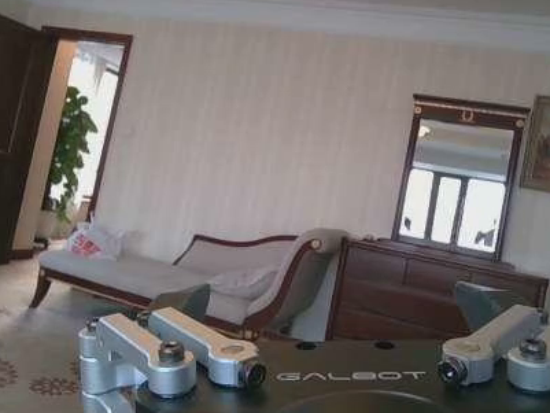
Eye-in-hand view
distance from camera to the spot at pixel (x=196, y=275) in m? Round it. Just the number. 3.8
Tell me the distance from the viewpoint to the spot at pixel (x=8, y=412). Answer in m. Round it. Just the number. 2.3
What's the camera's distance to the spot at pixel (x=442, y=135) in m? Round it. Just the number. 3.6
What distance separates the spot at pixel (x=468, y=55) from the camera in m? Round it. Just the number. 3.6
